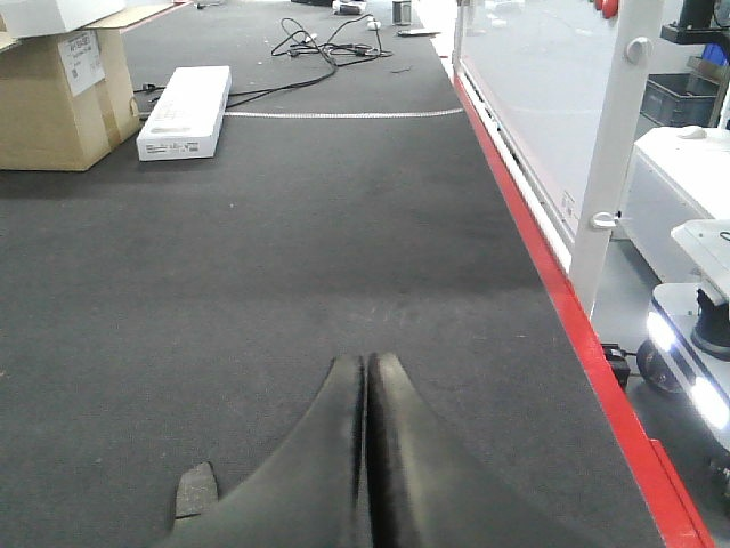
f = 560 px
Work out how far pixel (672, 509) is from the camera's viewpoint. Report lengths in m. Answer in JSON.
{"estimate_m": 0.449}
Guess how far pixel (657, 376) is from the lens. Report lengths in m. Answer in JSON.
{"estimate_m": 1.528}
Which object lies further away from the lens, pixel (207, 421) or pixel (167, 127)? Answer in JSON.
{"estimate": "pixel (167, 127)"}
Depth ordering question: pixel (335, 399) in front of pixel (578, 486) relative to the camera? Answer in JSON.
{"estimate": true}
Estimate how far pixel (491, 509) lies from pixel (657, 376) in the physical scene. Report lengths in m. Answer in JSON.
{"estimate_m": 1.677}
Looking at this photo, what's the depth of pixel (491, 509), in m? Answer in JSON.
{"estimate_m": 0.069}
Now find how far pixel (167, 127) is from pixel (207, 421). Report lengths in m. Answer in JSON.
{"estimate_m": 0.750}
